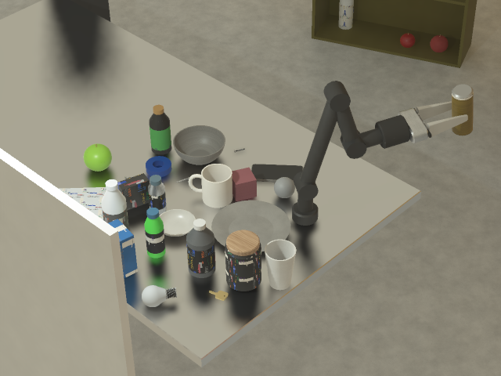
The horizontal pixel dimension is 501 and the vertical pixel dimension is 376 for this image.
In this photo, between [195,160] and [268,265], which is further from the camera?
[195,160]

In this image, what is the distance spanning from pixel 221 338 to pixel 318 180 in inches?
24.82

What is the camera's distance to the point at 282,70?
15.113ft

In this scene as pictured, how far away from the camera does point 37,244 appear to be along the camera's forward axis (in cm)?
230.8

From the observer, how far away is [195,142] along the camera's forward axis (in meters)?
3.119

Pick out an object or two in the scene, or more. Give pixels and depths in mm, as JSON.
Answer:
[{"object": "mug", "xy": [214, 185], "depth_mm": 2872}]

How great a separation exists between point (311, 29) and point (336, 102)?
219.3cm

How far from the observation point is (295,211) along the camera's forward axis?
2.854 m

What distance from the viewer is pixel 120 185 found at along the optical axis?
2.881 m

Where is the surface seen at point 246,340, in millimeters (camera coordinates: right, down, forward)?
(-11, 477, 3439)

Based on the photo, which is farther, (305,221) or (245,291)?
(305,221)

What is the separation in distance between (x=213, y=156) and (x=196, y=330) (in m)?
0.604

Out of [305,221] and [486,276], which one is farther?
[486,276]

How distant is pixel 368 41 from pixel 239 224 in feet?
6.879

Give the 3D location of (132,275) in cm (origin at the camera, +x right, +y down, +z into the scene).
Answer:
(-29.3, 21.7, 272.7)

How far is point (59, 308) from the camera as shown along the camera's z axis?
2.392 metres

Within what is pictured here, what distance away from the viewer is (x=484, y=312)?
351.9 cm

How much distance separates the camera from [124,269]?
2700mm
